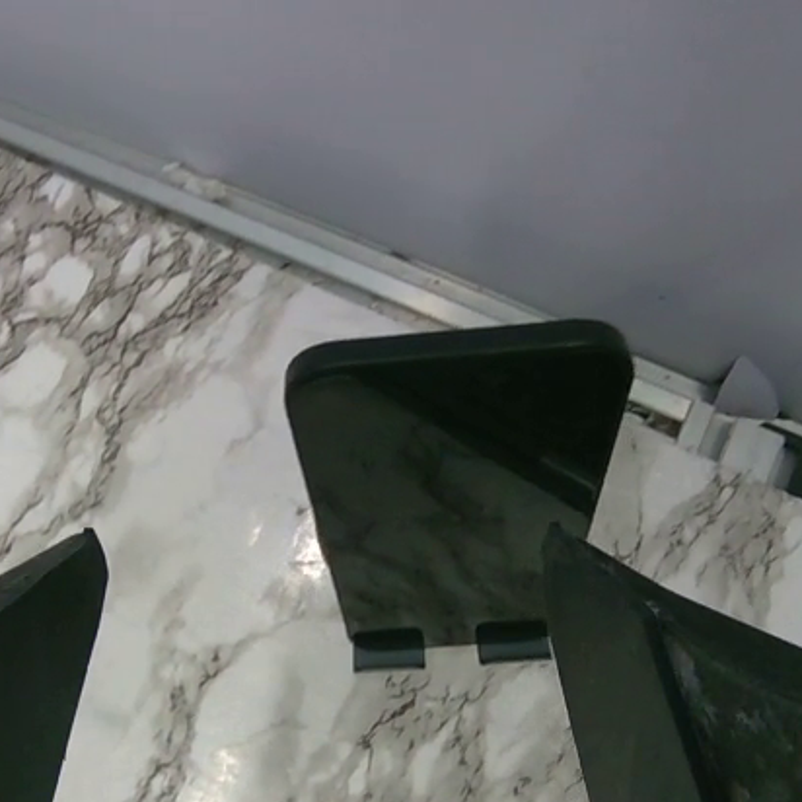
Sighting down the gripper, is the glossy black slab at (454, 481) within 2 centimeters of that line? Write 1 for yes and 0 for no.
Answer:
0
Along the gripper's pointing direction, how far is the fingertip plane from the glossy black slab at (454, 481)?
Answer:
2.9 centimeters.
